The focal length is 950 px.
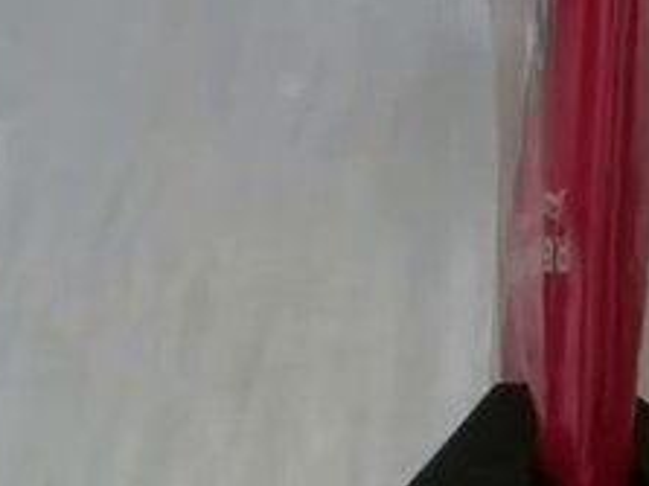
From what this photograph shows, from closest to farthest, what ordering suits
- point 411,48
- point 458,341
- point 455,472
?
point 455,472 < point 458,341 < point 411,48

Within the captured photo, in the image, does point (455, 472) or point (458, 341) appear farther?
point (458, 341)

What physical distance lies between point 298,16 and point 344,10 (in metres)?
0.012

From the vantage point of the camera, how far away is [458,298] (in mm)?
203

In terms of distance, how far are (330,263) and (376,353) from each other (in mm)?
24

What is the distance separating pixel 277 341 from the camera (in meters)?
0.213

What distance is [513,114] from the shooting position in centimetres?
21.4

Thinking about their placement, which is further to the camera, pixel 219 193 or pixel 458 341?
pixel 219 193

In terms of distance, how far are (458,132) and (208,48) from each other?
7.0cm

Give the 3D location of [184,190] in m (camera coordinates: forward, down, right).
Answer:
(0.233, -0.012, -0.032)

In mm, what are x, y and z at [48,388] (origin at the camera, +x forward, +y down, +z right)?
(226, 33, -62)

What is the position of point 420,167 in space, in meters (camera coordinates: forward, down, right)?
(0.217, -0.017, 0.023)

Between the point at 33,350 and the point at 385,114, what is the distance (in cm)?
9.8

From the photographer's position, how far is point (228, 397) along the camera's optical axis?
0.211 m

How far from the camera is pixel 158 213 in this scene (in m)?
0.233

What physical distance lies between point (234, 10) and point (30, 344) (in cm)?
9.6

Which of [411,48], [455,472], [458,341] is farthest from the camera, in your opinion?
[411,48]

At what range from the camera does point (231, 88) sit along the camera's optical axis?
239 mm

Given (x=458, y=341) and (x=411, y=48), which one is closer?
(x=458, y=341)

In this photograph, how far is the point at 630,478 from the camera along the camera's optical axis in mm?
78

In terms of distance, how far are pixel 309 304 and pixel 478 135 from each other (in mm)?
54

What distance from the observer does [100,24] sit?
0.846 feet

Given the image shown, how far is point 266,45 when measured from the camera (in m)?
0.240
